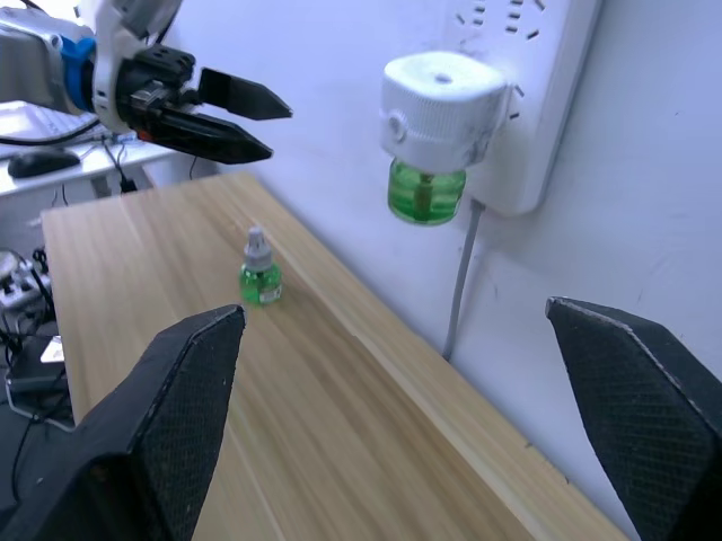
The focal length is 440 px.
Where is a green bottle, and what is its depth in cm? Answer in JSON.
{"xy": [260, 276], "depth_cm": 43.9}
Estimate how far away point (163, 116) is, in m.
0.283
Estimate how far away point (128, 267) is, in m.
0.486
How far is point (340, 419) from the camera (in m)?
0.338
